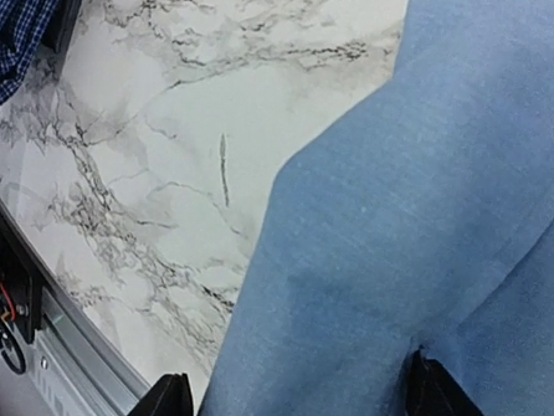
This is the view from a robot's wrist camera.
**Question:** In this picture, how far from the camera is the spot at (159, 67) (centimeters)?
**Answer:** Somewhere near 19.5 cm.

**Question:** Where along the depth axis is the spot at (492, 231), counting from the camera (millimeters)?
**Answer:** The spot at (492, 231) sits about 93 mm away.

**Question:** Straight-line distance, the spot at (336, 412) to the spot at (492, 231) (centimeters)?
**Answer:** Looks like 5.5 cm.

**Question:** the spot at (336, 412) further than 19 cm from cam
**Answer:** no

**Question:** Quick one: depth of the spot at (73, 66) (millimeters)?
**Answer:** Approximately 256 mm.

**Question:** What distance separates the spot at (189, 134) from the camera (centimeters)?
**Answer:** Roughly 18.1 cm.

